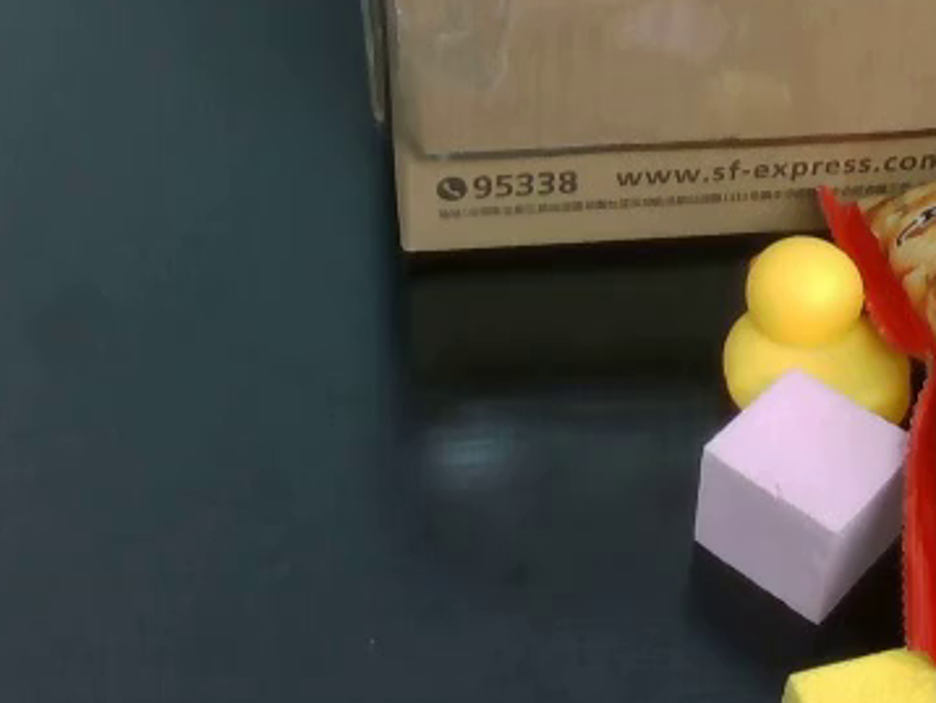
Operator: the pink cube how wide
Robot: Something like 4.6 cm.
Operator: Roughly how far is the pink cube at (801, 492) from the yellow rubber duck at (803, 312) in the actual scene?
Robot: approx 5.7 cm
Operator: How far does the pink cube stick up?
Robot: It's 3.4 cm tall.
